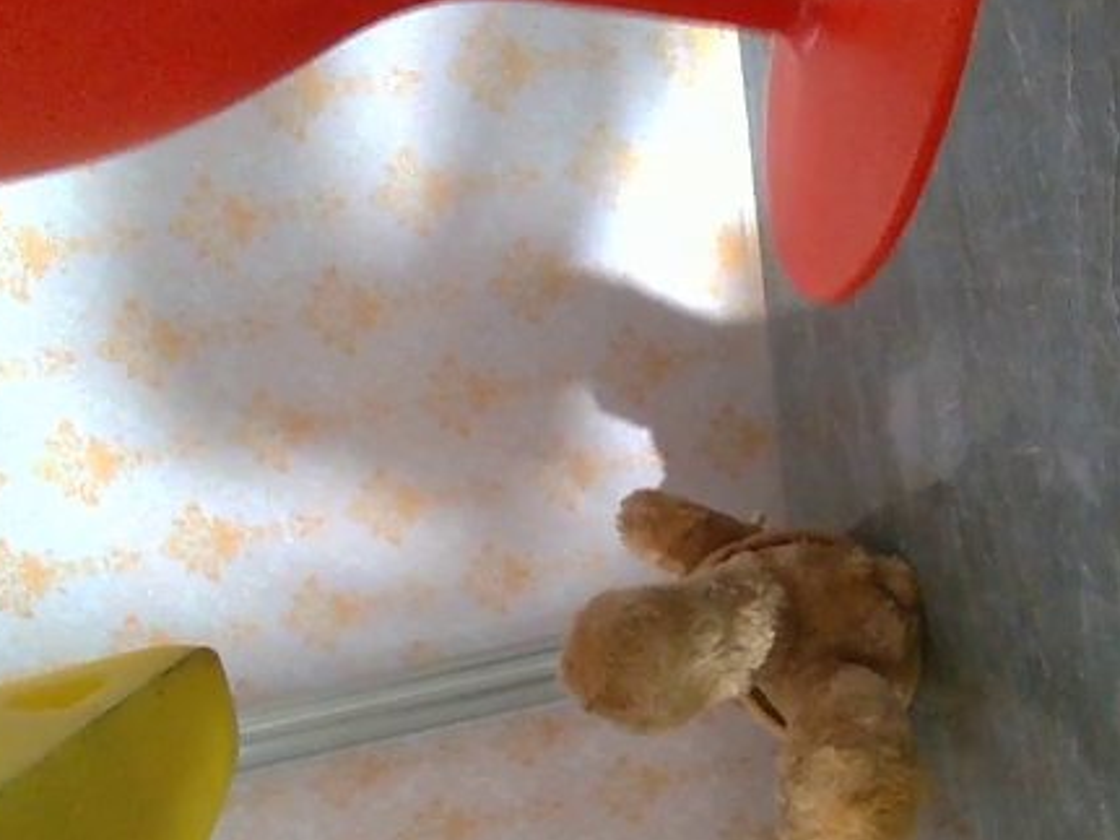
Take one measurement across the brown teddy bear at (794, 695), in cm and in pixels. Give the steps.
True size ≈ 14.6 cm
Endpoints: (584, 608), (913, 744)
Apparent size = √((913 - 584)² + (744 - 608)²) = 356 px
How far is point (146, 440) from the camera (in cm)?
66.8
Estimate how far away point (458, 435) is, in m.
0.71
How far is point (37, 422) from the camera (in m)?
0.65
